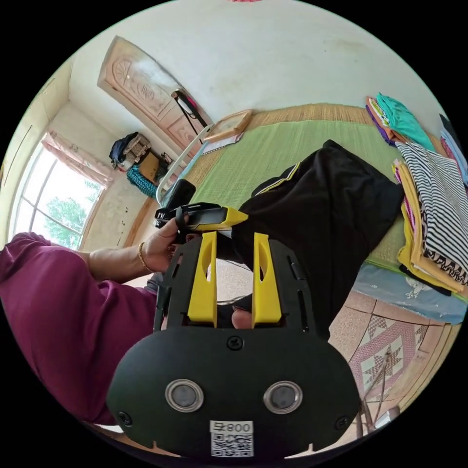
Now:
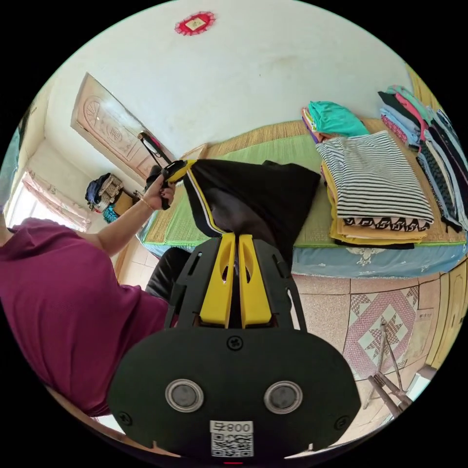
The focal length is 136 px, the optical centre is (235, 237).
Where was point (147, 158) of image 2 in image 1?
[181, 118]
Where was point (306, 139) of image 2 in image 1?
[373, 131]
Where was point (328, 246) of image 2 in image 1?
[391, 270]
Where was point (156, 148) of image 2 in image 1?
[192, 109]
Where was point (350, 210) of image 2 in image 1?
[436, 243]
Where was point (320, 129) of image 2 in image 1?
[393, 126]
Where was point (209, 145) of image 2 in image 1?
[255, 111]
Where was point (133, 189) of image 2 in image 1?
[161, 151]
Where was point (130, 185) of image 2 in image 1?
[159, 147]
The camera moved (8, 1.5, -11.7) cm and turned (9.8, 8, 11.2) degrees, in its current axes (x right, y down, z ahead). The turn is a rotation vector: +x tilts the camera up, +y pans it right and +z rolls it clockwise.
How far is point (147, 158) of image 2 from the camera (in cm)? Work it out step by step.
In image 1: (181, 118)
Lens distortion: too large to triangulate
Depth by eye ≈ 127.9 cm
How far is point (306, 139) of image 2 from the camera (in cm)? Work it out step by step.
In image 1: (373, 131)
Lens distortion: too large to triangulate
Depth by eye ≈ 56.5 cm
